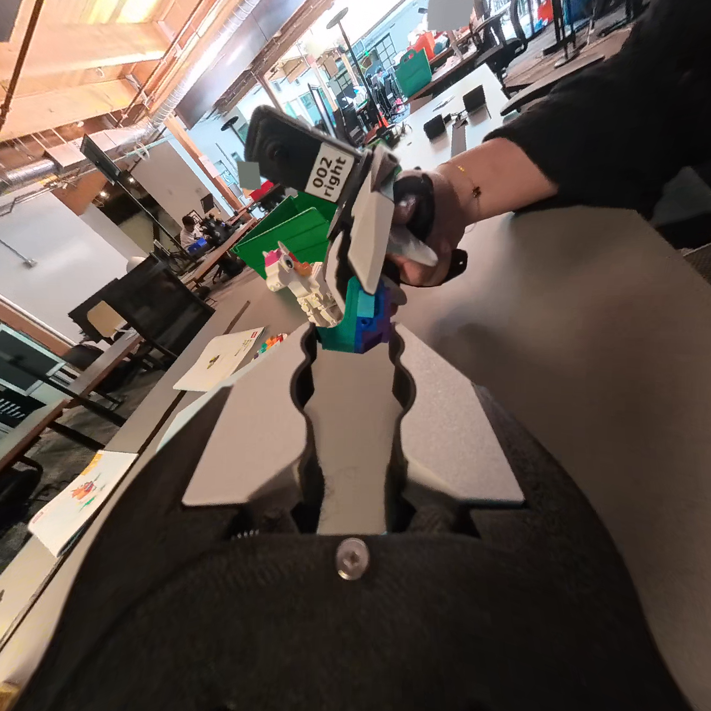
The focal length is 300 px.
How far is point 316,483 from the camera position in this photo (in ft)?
0.71

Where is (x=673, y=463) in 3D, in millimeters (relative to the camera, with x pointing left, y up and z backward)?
(-132, -45, -123)

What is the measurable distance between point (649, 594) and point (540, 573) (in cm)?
9.9

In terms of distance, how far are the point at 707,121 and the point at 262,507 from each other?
0.37 meters

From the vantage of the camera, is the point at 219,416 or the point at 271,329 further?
the point at 271,329

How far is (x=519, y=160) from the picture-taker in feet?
0.87

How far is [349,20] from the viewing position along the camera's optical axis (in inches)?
188.36

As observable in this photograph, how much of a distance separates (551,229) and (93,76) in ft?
24.43

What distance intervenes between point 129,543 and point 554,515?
82mm

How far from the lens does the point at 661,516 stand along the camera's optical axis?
0.12 metres

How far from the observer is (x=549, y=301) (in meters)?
0.21

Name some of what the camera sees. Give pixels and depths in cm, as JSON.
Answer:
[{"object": "grey table", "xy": [538, 346], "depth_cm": 19.5}]

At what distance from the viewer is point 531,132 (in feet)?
0.84

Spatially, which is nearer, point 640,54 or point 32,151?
point 640,54

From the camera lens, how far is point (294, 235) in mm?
467

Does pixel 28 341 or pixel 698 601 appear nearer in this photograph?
pixel 698 601

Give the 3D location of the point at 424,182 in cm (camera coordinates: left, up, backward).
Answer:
(-5.2, 13.0, -22.4)

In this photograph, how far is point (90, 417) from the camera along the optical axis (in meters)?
4.14
